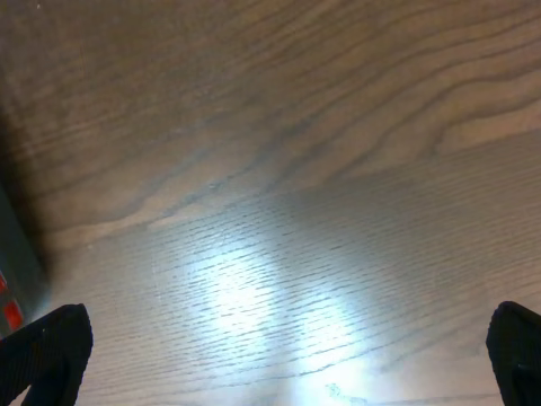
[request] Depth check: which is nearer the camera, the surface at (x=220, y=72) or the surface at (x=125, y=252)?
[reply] The surface at (x=220, y=72).
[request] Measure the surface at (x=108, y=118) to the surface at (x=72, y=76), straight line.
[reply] 1.4 inches.
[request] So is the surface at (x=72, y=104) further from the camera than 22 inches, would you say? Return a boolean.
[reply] False
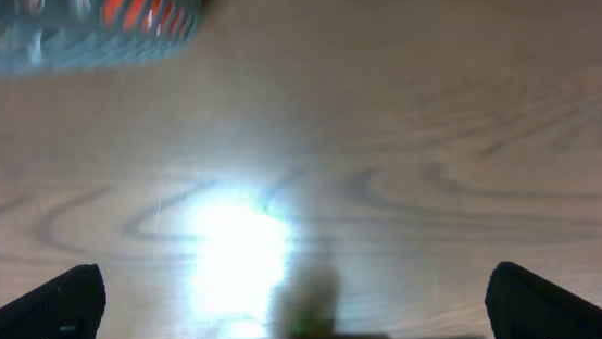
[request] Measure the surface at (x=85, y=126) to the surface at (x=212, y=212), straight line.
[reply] 5.9 inches.
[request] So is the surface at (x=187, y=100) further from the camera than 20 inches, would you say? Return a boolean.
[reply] False
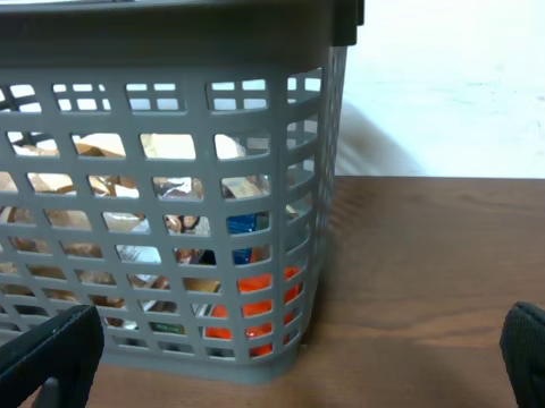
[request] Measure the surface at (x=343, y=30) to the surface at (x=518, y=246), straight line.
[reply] 15.0 inches.
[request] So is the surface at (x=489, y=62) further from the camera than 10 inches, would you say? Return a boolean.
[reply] True
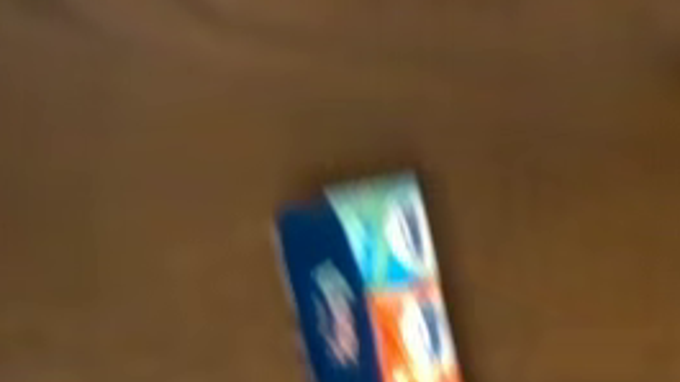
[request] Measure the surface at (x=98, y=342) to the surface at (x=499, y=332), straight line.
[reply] 8.3 inches.
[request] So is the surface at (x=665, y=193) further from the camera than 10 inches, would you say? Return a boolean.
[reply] True
